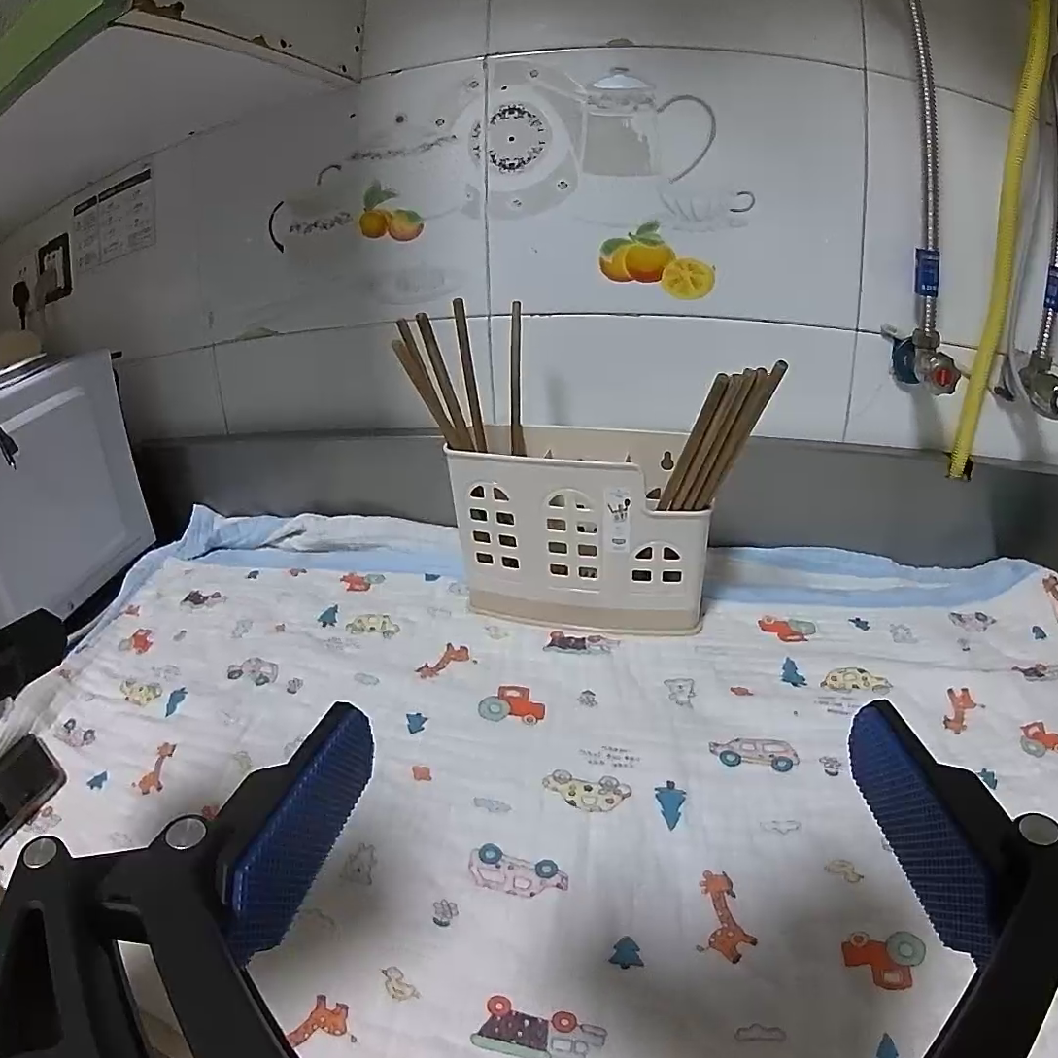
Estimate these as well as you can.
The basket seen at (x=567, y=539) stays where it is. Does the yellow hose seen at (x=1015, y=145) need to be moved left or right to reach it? Left
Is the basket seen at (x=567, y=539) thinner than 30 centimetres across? Yes
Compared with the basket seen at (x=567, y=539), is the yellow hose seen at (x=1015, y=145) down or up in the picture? Up
